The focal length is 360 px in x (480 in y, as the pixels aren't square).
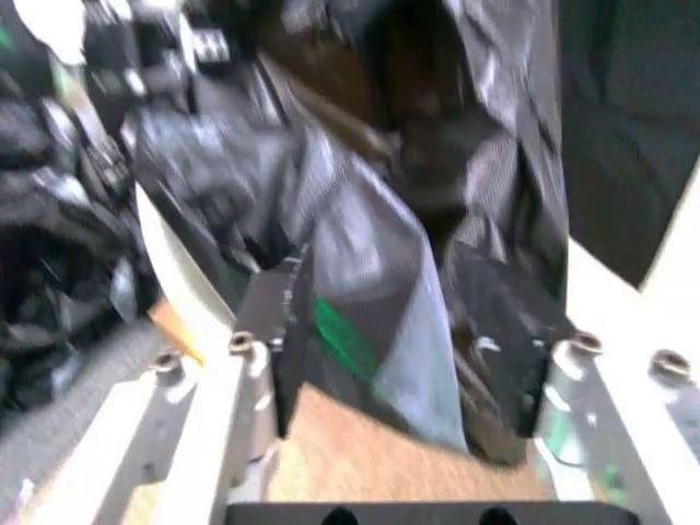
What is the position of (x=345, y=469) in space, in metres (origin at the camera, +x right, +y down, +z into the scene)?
(0.002, 0.223, 0.519)

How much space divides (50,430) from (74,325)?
147mm

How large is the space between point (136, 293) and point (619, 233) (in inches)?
31.43

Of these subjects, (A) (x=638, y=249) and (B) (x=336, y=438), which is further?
(B) (x=336, y=438)

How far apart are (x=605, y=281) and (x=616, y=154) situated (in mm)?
149

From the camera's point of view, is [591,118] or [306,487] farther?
[306,487]

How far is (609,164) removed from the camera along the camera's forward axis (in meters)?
0.333

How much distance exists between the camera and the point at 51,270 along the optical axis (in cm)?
70.8

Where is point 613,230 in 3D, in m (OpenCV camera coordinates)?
(0.275, -0.028, 0.355)

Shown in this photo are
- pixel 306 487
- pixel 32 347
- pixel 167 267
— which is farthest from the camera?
pixel 32 347

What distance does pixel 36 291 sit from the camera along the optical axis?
0.693 meters

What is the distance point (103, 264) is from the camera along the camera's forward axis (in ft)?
2.298

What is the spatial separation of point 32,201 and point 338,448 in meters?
0.630

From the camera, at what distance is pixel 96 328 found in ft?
2.336

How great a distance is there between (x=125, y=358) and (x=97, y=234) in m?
0.193

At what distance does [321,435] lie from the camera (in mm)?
557

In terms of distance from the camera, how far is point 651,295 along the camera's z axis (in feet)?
1.334

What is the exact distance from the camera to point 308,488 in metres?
0.512

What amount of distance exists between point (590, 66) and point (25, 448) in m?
0.930

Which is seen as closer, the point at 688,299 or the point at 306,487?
the point at 688,299

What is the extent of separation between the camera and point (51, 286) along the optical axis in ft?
2.307

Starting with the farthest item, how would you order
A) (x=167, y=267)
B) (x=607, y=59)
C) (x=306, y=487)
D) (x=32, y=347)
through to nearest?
(x=32, y=347) > (x=306, y=487) > (x=607, y=59) > (x=167, y=267)

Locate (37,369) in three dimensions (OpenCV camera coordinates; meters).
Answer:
(-0.579, 0.145, 0.668)
